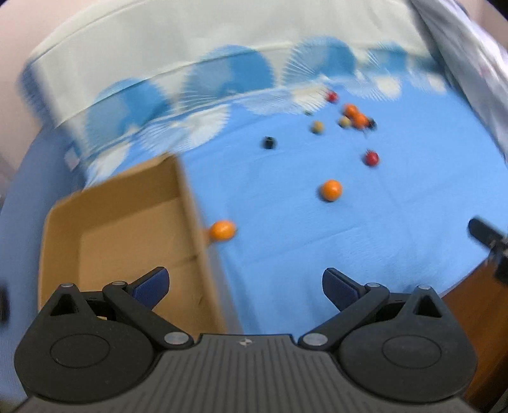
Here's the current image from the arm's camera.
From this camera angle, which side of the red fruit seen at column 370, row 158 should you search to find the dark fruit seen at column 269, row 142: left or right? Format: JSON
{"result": "left"}
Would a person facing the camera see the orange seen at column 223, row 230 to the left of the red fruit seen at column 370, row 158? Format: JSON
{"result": "no"}
